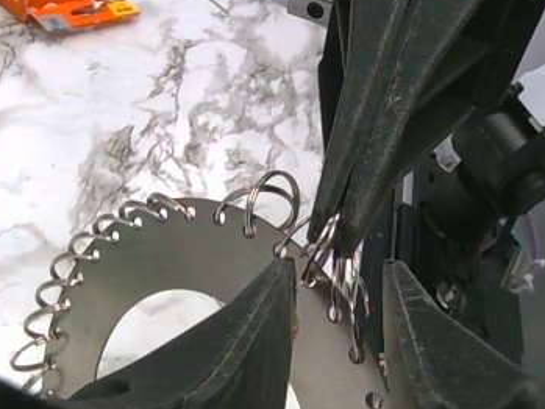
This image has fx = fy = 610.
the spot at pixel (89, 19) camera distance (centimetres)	53.5
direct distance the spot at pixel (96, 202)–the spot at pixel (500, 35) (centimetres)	32.3
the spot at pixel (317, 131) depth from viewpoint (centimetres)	58.6
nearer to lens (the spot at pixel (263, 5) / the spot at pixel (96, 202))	spot at pixel (96, 202)
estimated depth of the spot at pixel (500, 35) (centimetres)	17.4
